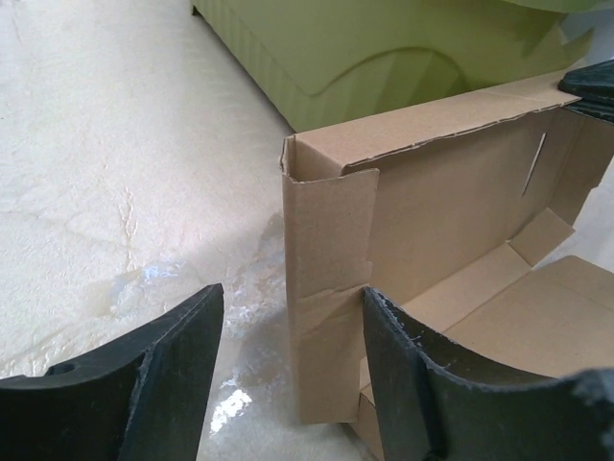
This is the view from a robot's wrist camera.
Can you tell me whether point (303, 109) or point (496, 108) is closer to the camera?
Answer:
point (496, 108)
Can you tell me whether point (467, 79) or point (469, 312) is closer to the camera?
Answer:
point (467, 79)
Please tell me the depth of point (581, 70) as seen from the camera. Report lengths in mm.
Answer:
190
